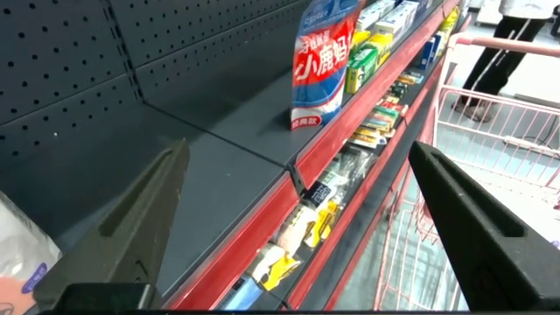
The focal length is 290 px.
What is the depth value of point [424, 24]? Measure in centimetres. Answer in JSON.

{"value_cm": 73}

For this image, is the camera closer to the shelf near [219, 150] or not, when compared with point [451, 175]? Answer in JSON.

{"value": false}

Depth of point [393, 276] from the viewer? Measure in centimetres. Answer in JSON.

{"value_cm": 115}

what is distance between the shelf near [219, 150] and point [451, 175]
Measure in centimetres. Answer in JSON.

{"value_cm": 31}

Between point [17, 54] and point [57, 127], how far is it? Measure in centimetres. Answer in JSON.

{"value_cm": 10}

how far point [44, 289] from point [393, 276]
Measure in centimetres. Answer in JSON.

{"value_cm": 127}

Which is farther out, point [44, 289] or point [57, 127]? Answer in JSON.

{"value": "point [57, 127]"}

